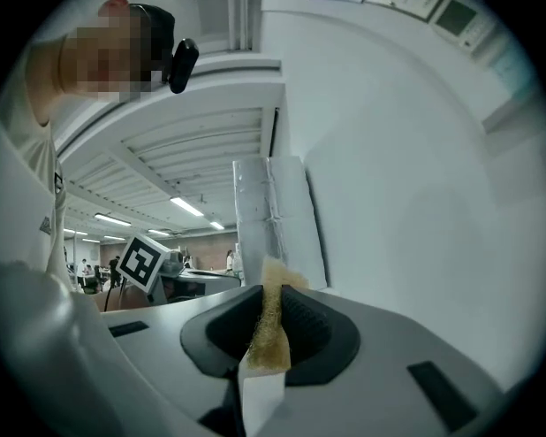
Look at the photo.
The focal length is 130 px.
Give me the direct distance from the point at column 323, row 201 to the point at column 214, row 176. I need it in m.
About 2.19 metres
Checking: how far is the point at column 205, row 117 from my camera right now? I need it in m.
About 1.14 metres
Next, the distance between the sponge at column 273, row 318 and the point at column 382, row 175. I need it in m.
About 0.37 metres
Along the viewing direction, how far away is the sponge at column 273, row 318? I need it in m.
About 0.09 metres
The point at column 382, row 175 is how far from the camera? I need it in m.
About 0.26 metres
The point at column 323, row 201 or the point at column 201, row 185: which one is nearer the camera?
The point at column 323, row 201
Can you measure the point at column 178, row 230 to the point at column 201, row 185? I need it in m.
About 3.81 metres
